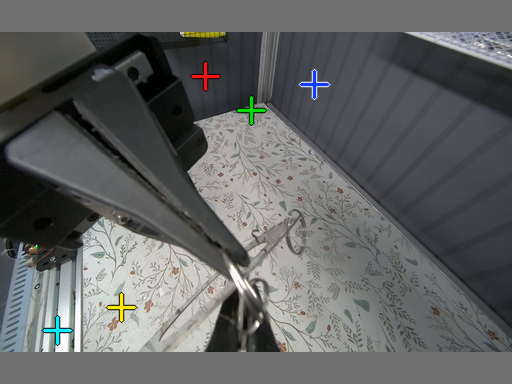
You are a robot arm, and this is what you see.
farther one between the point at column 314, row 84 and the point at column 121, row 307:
the point at column 314, row 84
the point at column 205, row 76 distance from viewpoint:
66.3 cm
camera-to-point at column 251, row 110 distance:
78.0 cm
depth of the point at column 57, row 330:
32.1 cm
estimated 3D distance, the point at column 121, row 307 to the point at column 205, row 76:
69.1 cm
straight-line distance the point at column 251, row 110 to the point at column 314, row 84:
26.9 cm
